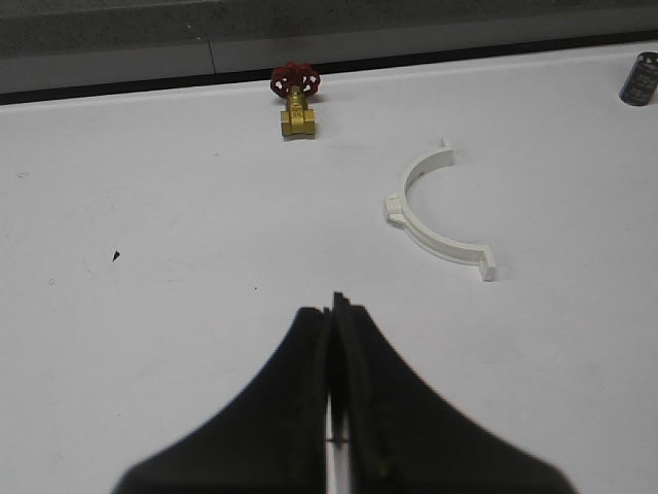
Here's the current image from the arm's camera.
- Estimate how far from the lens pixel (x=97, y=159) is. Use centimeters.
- 49.6 centimeters
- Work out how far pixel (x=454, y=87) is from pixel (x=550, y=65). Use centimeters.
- 11.7 centimeters
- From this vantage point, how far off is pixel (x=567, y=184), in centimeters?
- 45.6 centimeters
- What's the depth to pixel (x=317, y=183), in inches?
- 18.4 inches
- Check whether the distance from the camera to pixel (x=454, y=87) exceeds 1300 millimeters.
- no
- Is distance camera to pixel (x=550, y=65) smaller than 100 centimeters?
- yes
